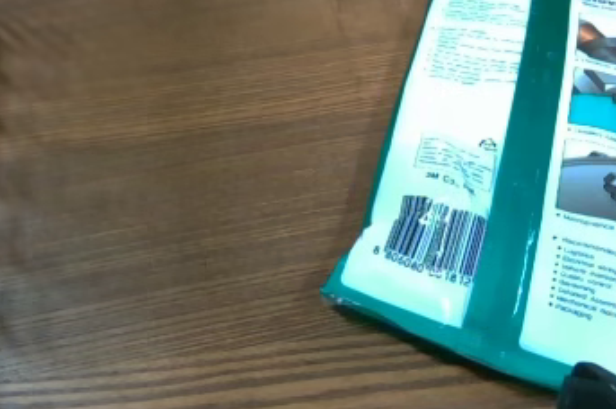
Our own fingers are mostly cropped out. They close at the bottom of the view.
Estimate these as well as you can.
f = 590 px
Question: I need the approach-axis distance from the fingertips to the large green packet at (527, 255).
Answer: 123 mm

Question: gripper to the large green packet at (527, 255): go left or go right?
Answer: right

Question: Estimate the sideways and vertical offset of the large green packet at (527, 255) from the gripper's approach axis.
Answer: right 103 mm / down 50 mm

